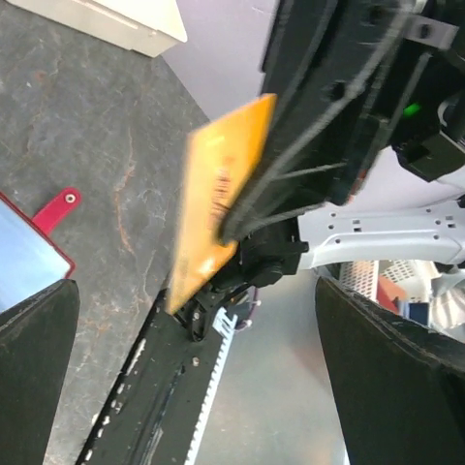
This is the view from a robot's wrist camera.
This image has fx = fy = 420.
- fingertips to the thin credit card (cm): 5.3
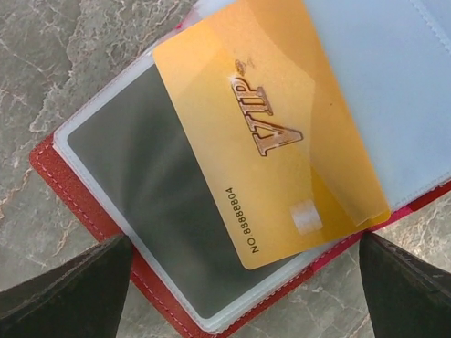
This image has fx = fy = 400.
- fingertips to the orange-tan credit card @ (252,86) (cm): 5.8
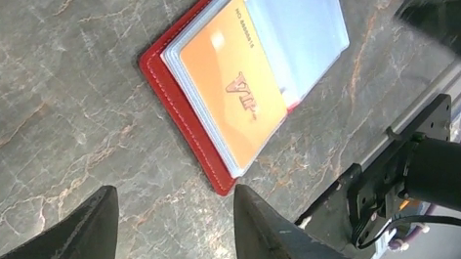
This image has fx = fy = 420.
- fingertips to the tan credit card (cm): 10.3
